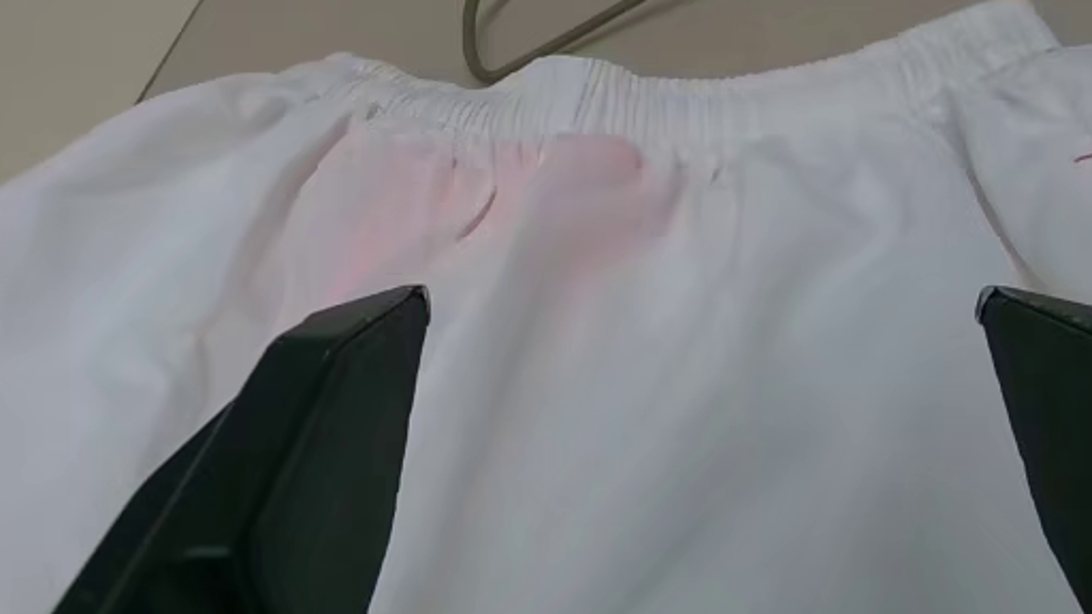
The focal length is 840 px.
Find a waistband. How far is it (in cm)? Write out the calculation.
Pixel: (892, 77)
Endpoints: (366, 114), (1031, 55)
Size in the image = √((1031 - 366)² + (114 - 55)²) = 668 px
Real size ≈ 19.4 cm
Distance = focal length × real size / size in the image = 840 × 19.4 / 668 = 24.4 cm
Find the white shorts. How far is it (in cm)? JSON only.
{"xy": [713, 499], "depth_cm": 17.1}
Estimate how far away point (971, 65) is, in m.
0.226
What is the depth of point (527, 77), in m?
0.258
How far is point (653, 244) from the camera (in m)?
0.213
